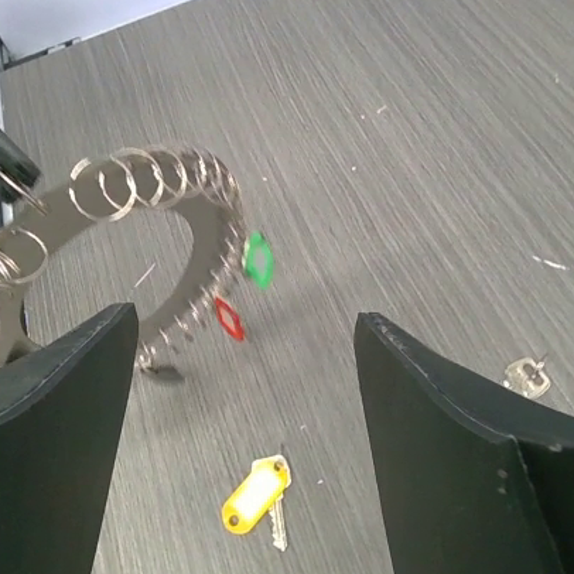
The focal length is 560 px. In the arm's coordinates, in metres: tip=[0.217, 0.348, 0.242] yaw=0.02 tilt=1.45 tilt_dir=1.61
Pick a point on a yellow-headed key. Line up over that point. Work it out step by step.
Yellow-headed key: pixel (267, 481)
Going straight down, the gripper lands at: (308, 483)
Gap right in the picture ≈ -0.024 m
Gap up in the picture ≈ 0.001 m
Picture right, in the arm's axes = (cos(yaw), sin(yaw)) = (cos(0.02), sin(0.02)) = (1.000, 0.020)
Picture up, in the arm's axes = (-sin(yaw), cos(yaw)) = (-0.020, 1.000)
Move = gap right × picture right + gap up × picture up = -0.024 × (1.000, 0.020) + 0.001 × (-0.020, 1.000) = (-0.024, 0.001) m
Goal = tip + move = (0.217, 0.348) + (-0.024, 0.001) = (0.193, 0.349) m
Length of the move = √((-0.024)² + 0.001²) = 0.024 m
Already lined up (within 0.02 m)? 0.024 ≥ 0.02, so no
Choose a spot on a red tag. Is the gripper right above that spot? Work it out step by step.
Red tag: pixel (236, 330)
Going straight down, the gripper lands at: (308, 483)
Gap right in the picture ≈ -0.044 m
Gap up in the picture ≈ 0.102 m
Picture right, in the arm's axes = (cos(yaw), sin(yaw)) = (cos(0.02), sin(0.02)) = (1.000, 0.020)
Picture up, in the arm's axes = (-sin(yaw), cos(yaw)) = (-0.020, 1.000)
Move = gap right × picture right + gap up × picture up = -0.044 × (1.000, 0.020) + 0.102 × (-0.020, 1.000) = (-0.046, 0.101) m
Goal = tip + move = (0.217, 0.348) + (-0.046, 0.101) = (0.171, 0.449) m
Length of the move = √((-0.046)² + 0.101²) = 0.111 m
Lined up (within 0.02 m)? 0.111 ≥ 0.02, so no
